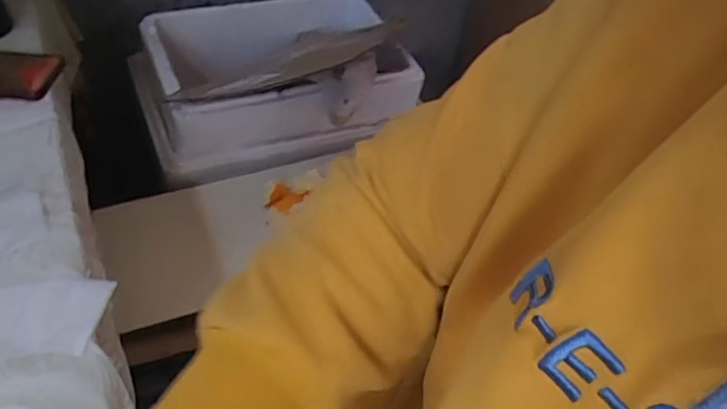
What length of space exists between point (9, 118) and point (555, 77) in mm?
548

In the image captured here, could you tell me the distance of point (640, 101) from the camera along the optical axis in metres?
0.204

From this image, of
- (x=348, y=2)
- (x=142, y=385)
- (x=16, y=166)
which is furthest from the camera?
(x=348, y=2)

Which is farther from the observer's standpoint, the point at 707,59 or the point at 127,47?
the point at 127,47

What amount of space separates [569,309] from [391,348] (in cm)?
14.0

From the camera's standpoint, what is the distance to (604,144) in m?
0.216

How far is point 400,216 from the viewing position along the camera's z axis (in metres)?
0.305

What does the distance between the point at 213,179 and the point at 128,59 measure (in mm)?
335

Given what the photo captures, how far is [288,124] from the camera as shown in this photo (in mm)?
887

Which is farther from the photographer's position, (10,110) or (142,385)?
(142,385)

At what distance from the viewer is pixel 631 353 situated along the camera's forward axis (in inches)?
7.13

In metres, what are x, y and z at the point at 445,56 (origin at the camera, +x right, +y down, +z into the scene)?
(0.194, -0.358, 1.404)

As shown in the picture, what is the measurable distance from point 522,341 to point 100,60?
0.978m

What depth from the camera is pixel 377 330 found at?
0.988 feet

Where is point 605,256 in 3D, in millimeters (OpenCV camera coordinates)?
(75, 17, 180)

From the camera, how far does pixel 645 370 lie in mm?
179

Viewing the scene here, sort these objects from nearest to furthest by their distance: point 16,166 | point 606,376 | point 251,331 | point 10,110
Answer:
point 606,376, point 251,331, point 16,166, point 10,110

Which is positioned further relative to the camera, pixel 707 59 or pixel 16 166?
pixel 16 166

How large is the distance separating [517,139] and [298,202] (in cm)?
57.7

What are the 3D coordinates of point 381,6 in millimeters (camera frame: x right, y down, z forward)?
(32, -418, 1214)

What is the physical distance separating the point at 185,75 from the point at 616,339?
85.1 cm

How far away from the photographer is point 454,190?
275mm

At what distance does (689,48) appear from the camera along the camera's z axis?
192mm
